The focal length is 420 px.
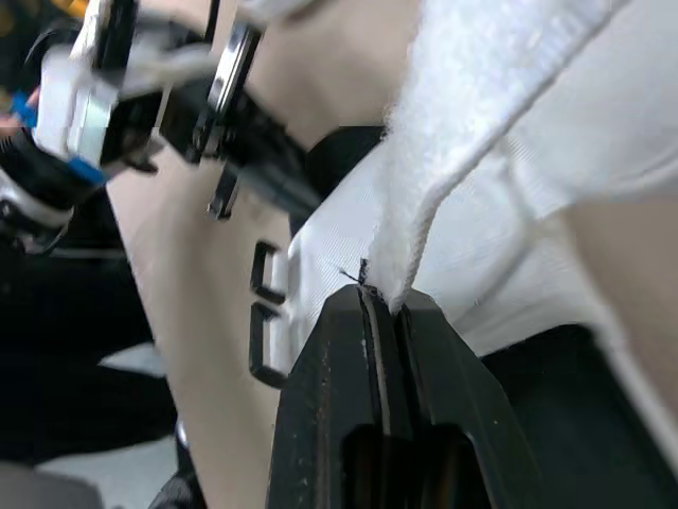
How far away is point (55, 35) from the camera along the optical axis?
219 mm

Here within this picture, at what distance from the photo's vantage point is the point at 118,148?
196 millimetres

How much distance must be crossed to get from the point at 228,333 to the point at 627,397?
220mm

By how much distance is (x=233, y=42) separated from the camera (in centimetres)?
20.6

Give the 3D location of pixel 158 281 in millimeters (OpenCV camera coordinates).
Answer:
(-154, 20, 350)

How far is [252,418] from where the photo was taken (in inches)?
9.53

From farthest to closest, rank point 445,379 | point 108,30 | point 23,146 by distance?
point 23,146 → point 108,30 → point 445,379

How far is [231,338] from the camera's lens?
0.272 m

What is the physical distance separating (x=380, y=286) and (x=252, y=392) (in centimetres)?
19.2

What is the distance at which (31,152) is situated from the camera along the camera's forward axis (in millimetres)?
246

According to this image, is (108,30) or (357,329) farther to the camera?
(108,30)

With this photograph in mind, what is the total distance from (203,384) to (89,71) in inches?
7.66

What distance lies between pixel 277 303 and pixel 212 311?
0.358 ft

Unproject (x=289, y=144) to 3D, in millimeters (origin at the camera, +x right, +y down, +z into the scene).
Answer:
(-27, -60, 223)

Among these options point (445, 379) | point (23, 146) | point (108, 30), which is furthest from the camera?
point (23, 146)

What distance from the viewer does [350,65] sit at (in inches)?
10.26

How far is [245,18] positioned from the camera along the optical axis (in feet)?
0.672

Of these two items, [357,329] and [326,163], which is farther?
[326,163]

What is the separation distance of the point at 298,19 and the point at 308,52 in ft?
0.128

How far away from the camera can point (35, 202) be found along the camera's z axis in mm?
262

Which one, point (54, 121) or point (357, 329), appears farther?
point (54, 121)

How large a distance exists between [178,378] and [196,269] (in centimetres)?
8.0

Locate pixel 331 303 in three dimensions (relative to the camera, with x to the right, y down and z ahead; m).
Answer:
(-0.002, 0.008, 0.075)
